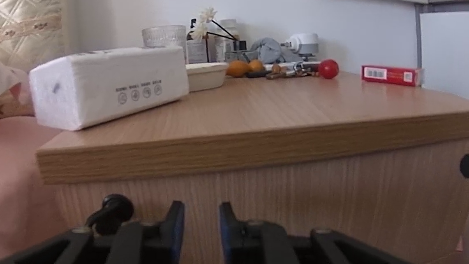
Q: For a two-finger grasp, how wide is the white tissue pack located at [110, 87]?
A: Approx. 5.7 cm
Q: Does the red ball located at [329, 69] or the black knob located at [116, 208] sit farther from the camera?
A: The red ball
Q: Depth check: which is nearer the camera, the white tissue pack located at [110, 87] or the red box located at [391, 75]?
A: The white tissue pack
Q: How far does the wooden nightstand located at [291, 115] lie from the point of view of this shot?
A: Approx. 21.5 cm
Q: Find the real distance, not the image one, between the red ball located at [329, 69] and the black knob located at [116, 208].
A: Approx. 35.6 cm
